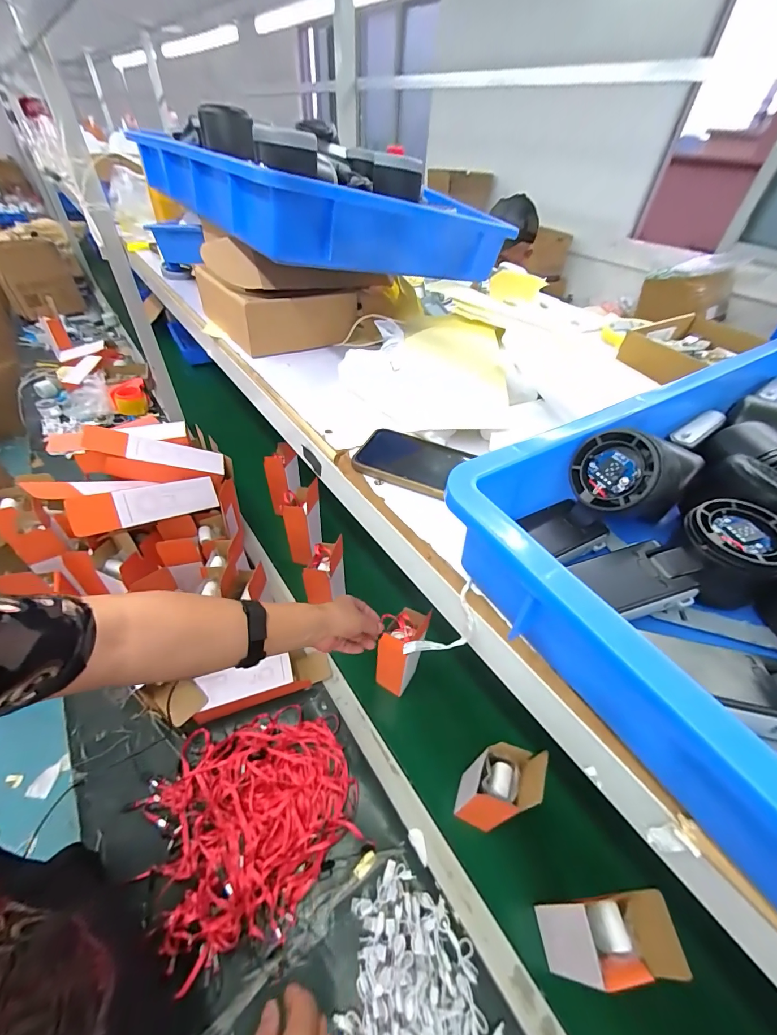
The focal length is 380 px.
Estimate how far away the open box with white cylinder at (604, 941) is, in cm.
45.6
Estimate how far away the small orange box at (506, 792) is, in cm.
55.3
